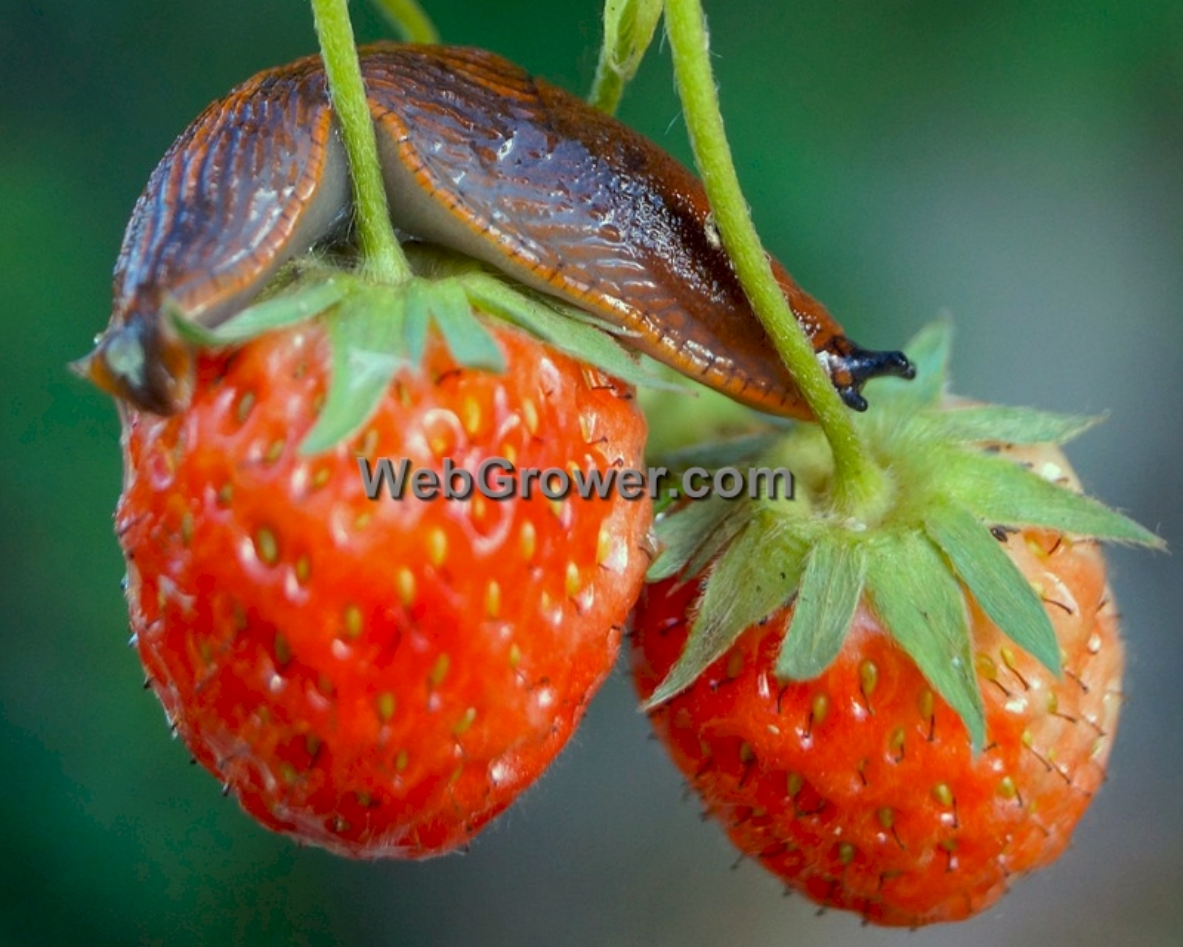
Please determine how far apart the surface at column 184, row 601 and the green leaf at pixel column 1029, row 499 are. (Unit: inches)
Roughly 2.2in
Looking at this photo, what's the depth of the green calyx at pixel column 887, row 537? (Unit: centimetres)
Roughly 13.0cm
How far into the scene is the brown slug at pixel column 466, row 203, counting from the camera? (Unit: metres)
Roughly 0.119m
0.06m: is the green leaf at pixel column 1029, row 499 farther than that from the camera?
Yes
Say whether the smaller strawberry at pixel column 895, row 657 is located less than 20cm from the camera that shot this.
Yes
